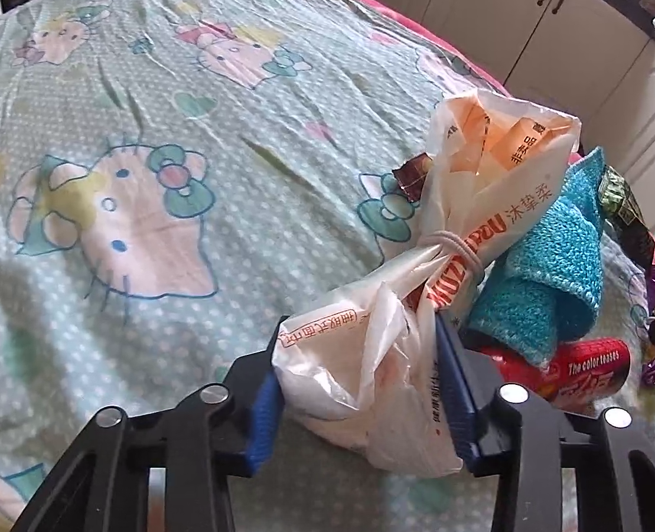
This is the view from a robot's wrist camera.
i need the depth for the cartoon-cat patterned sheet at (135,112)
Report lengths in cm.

around 18.3 cm

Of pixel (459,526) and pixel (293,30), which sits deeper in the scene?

pixel (293,30)

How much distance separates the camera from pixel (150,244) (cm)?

around 14.6 cm

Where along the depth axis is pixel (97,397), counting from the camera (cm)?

around 10.7 cm

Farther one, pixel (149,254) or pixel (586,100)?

pixel (586,100)

